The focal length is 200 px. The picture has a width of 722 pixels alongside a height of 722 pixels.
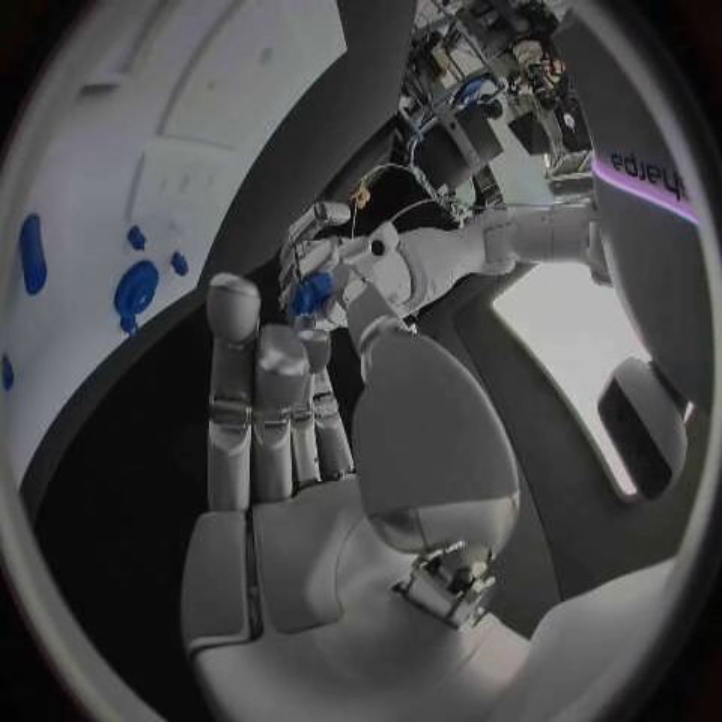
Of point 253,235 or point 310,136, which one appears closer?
point 310,136

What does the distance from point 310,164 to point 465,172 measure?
100.3 centimetres

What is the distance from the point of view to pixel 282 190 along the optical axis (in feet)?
1.141

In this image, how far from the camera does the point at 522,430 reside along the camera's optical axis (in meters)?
1.167

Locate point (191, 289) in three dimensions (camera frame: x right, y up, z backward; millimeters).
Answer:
(-294, 103, -287)

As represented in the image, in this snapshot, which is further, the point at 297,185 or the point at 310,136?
the point at 297,185

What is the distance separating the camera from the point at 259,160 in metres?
0.212

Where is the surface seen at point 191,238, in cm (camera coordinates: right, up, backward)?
(-21.7, 13.0, -19.9)

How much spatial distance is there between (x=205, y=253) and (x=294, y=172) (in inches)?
8.32

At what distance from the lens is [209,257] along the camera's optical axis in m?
0.283

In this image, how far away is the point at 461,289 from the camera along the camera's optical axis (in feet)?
8.153

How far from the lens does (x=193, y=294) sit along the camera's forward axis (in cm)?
31.1

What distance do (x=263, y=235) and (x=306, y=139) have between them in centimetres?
24.8

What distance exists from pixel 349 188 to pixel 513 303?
1761mm

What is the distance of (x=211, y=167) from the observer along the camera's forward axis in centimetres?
14.2

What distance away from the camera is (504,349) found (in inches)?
63.54

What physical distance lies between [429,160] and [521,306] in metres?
1.433

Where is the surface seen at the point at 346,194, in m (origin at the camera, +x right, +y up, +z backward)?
(-0.069, 1.109, -1.478)

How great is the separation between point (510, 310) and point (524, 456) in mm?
1126

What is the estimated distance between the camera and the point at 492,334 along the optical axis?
1795 millimetres
